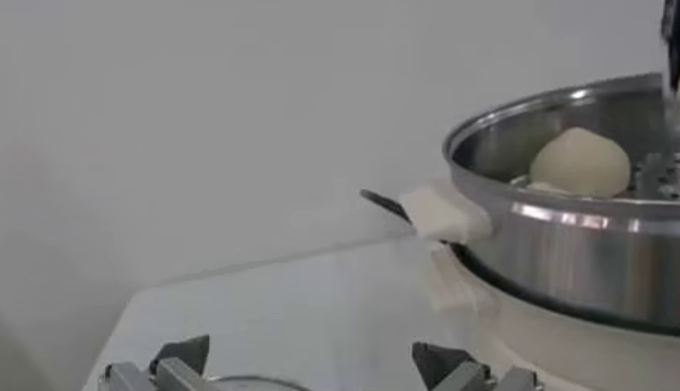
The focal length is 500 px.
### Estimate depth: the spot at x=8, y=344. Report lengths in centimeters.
74.6 cm

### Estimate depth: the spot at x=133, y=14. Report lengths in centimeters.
61.7 cm

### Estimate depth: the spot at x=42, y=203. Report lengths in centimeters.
67.9 cm

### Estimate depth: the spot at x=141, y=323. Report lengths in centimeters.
64.2 cm

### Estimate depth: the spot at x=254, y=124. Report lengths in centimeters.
68.1 cm

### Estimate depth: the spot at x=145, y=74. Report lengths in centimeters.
64.2 cm

